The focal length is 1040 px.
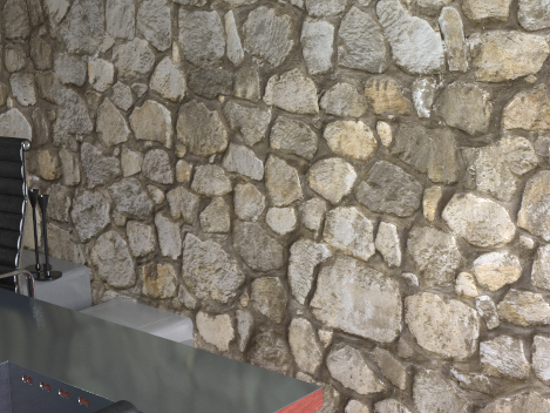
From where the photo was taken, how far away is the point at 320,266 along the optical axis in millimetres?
3078

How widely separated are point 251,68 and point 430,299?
0.88m

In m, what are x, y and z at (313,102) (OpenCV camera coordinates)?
(0.11, -0.30, 2.97)

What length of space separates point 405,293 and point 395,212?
8.9 inches

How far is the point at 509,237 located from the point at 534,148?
0.82ft

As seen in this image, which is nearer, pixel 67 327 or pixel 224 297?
pixel 67 327

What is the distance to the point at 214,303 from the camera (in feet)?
11.3

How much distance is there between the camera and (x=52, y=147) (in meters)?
3.89

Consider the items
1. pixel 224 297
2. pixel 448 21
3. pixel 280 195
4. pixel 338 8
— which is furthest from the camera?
pixel 224 297

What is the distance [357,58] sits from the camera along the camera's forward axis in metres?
2.83

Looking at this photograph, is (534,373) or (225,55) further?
(225,55)

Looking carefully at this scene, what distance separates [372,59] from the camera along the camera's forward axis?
2795mm

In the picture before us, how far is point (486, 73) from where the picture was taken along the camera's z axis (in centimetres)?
256

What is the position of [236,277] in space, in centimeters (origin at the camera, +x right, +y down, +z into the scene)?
(-12, 22, 335)

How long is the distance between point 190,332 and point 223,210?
1.52ft

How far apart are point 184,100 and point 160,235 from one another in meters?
0.49

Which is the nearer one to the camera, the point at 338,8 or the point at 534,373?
the point at 534,373

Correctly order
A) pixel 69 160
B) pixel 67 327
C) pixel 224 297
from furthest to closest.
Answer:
pixel 69 160
pixel 224 297
pixel 67 327

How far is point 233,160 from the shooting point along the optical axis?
127 inches

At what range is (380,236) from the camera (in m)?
2.89

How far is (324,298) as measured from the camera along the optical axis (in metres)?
3.10

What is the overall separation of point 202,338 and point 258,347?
0.85 ft

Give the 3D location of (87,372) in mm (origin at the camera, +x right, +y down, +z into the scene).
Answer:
(-369, 326, 2170)
